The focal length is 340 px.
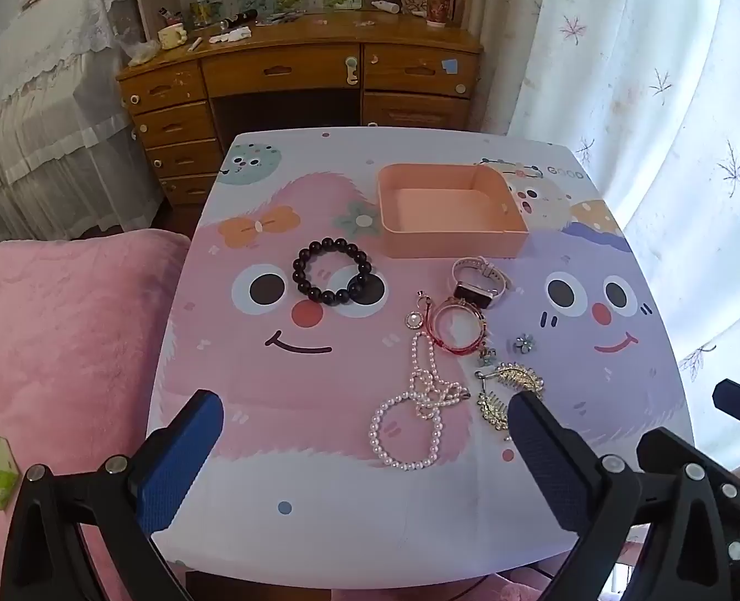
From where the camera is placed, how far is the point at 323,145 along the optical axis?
53.5cm

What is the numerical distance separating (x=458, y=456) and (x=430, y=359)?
106 millimetres

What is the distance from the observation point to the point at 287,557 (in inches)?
9.39

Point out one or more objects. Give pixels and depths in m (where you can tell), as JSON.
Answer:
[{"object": "black bead bracelet", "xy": [332, 272]}, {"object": "small pendant", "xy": [414, 319], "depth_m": 0.369}, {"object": "pearl strand", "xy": [419, 417]}, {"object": "tabletop", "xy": [320, 538], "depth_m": 0.251}, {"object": "flower stud", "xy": [527, 344], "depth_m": 0.353}, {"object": "red bangle", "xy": [458, 323]}]

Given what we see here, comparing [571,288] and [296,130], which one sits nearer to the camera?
[571,288]

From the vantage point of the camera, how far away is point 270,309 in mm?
371

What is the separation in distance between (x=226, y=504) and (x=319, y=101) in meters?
1.149

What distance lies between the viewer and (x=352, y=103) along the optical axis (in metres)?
0.977

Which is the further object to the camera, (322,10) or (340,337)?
(322,10)

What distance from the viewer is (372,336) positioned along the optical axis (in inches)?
14.07

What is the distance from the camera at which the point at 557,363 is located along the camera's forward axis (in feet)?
1.122

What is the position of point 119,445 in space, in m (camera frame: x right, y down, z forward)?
(-0.418, 0.250, 0.415)

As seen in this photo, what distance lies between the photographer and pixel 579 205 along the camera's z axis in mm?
486

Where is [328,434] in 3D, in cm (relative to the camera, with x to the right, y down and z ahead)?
(-3.9, 12.8, 30.4)

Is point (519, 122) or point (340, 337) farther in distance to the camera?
point (519, 122)

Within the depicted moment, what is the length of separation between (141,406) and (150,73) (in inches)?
40.31

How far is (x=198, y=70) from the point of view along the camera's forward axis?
782mm

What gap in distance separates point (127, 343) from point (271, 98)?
0.951 m
